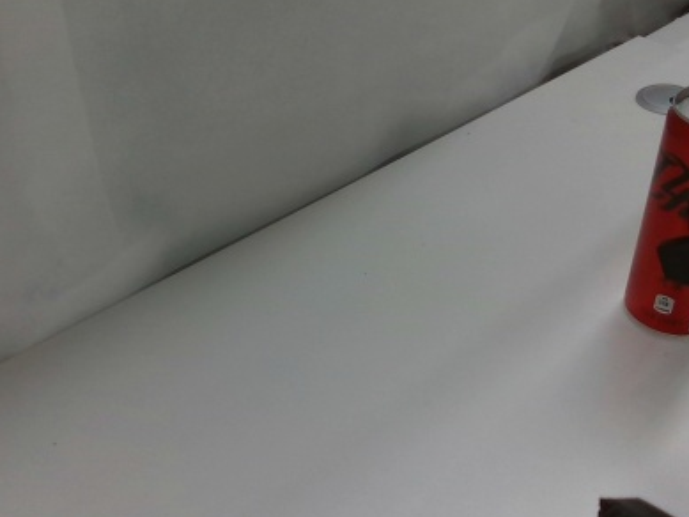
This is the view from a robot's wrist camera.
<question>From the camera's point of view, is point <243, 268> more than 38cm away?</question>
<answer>Yep</answer>
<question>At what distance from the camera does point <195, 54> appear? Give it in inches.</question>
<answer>18in</answer>
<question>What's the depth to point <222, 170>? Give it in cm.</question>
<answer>53cm</answer>
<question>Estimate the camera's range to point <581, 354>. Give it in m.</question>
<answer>0.46m</answer>
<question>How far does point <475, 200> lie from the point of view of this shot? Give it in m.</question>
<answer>0.58m</answer>
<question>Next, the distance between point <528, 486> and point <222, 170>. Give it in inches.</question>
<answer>11in</answer>
